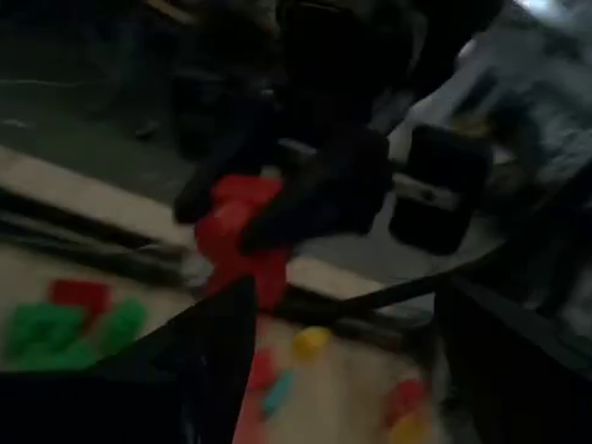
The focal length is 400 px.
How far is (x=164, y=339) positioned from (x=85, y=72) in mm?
3104

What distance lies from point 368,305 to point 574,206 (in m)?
0.339

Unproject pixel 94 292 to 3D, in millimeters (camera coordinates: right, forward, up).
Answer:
(-221, 447, -78)

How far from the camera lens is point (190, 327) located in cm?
7.4

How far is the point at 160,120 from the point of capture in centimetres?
267.3

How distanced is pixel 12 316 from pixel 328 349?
0.419m

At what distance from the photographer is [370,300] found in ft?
2.100

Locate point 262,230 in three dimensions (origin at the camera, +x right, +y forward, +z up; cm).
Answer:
(-1.4, 16.3, -0.3)

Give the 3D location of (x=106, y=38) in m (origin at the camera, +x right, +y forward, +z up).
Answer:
(-1.253, 2.706, 1.215)

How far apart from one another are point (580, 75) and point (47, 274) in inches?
186.27

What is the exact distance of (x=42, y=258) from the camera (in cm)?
49.9

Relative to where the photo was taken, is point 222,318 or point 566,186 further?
point 566,186

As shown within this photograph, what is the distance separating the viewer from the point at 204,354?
2.67 inches

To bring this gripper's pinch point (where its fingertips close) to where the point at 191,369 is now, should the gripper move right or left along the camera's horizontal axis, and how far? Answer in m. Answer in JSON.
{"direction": "left", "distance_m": 0.032}

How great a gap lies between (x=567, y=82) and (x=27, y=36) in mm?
4563

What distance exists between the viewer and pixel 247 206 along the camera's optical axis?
173 millimetres

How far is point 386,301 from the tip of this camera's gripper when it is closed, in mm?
556

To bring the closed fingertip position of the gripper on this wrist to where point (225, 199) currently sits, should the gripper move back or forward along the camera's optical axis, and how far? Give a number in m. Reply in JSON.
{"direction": "forward", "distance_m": 0.068}

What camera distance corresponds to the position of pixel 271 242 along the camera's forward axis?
17.0cm

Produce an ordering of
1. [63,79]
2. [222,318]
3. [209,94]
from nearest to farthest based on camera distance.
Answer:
[222,318] → [209,94] → [63,79]

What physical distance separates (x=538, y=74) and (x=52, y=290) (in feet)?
15.194

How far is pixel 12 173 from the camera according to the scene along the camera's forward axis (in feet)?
1.893

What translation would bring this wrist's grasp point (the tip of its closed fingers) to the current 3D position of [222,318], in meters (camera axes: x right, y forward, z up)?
(-0.030, -0.030, 0.001)

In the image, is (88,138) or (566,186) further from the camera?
(88,138)

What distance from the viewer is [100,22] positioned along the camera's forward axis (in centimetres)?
270.6

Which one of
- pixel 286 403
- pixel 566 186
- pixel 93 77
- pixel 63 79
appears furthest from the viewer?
pixel 93 77
